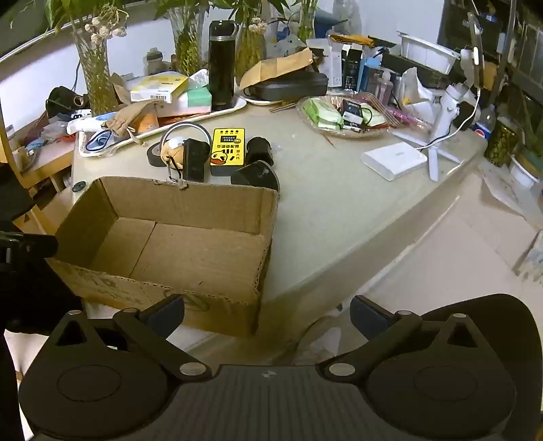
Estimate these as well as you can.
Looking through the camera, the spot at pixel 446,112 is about 409 mm away.
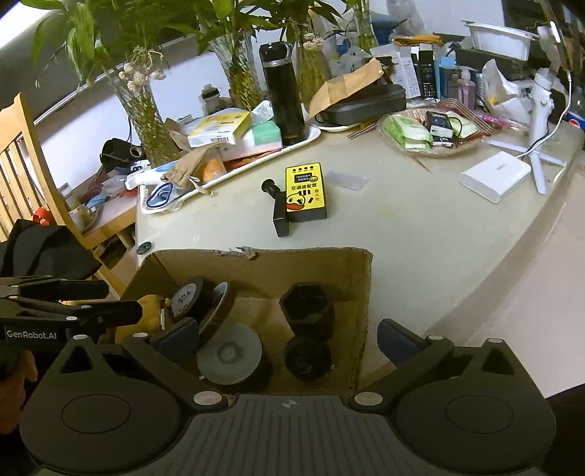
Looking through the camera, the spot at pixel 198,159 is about 463 mm away.
